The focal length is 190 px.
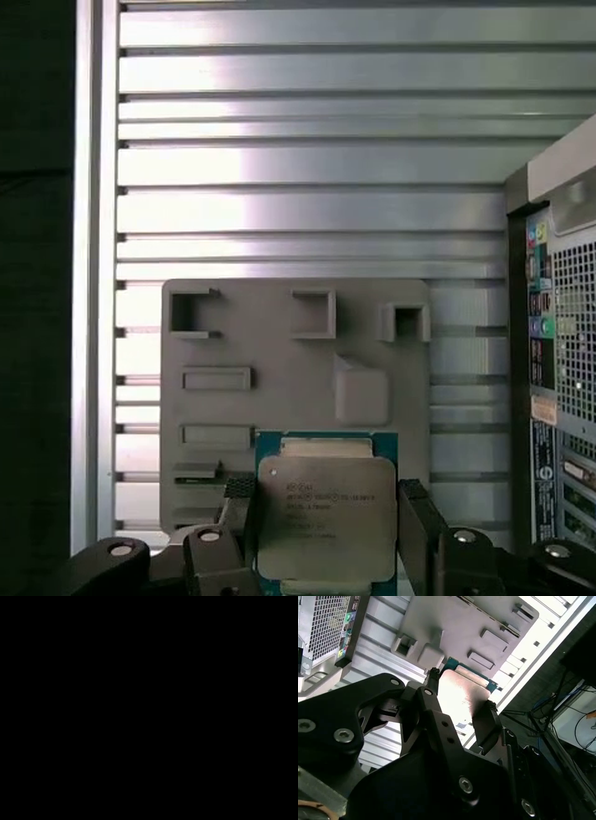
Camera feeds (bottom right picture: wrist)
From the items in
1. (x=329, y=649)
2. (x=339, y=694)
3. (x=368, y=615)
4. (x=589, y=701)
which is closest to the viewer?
(x=339, y=694)

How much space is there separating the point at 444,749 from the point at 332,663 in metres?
0.341

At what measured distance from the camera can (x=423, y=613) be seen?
0.339 m

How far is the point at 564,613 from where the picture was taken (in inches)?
13.46

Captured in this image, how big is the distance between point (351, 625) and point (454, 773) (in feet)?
1.188

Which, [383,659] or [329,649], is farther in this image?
[383,659]

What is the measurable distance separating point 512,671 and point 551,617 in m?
0.122

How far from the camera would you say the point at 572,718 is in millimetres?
1330

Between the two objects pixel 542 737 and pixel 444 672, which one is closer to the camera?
pixel 444 672

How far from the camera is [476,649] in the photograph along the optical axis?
1.222 ft

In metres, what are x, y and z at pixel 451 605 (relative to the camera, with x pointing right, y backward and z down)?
(0.009, -0.331, -0.183)

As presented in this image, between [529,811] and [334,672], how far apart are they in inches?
14.16

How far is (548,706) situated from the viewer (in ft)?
4.406

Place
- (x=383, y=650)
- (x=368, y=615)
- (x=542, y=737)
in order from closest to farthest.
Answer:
(x=368, y=615) < (x=383, y=650) < (x=542, y=737)

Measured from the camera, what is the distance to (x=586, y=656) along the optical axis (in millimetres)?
1112

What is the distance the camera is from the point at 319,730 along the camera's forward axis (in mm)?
60

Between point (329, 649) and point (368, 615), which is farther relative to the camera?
point (368, 615)

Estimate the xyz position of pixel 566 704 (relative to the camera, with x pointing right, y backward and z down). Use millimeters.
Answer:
(836, -1267, -18)

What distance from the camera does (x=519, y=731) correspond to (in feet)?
5.152

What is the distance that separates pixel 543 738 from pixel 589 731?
592mm

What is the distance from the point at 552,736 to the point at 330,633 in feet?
4.024

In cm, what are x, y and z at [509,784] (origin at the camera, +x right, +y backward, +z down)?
(2.6, -7.5, 3.1)

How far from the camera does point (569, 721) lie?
134.9 cm
